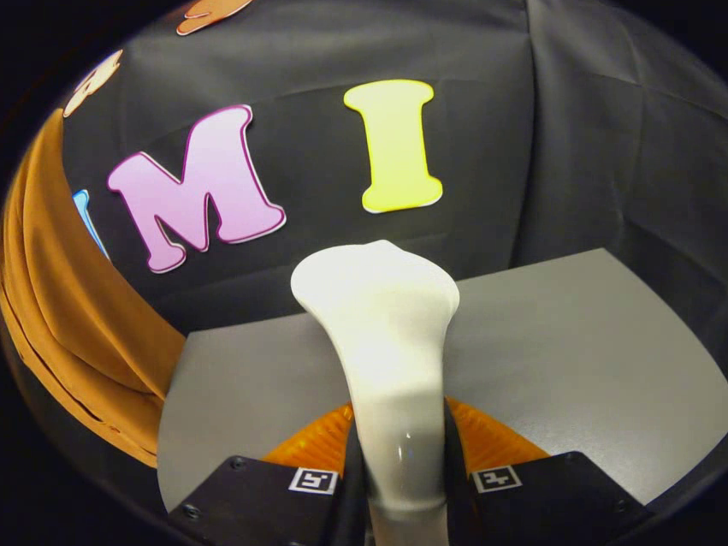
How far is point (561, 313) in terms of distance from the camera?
0.186m

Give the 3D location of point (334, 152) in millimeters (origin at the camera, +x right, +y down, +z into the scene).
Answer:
(-66, -268, 502)

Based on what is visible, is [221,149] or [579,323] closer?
[579,323]

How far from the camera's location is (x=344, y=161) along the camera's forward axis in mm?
517

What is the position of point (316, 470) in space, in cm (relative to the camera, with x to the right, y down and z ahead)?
(-1.9, 7.3, 6.9)

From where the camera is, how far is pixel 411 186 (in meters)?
0.573

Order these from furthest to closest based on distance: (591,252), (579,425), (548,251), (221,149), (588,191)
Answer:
(548,251), (588,191), (221,149), (591,252), (579,425)

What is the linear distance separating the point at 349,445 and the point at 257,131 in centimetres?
55.2

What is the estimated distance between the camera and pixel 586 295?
0.193 metres

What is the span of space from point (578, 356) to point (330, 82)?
0.600 metres

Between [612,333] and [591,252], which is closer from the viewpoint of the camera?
[612,333]

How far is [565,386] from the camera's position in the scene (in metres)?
0.136

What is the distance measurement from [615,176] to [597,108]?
0.642 feet

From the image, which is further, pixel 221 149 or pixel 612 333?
pixel 221 149

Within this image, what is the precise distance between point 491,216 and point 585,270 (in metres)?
0.502

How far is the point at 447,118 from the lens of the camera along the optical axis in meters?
0.494

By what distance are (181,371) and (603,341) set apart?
0.384 m

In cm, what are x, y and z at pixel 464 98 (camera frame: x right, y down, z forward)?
(19.8, -44.1, 46.8)

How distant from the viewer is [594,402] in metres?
0.117

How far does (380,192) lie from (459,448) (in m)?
0.555

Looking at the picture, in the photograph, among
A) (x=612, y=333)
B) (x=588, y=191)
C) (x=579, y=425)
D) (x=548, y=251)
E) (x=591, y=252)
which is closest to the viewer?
(x=579, y=425)

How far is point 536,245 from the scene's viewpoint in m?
0.703

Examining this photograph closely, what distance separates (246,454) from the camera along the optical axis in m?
0.144
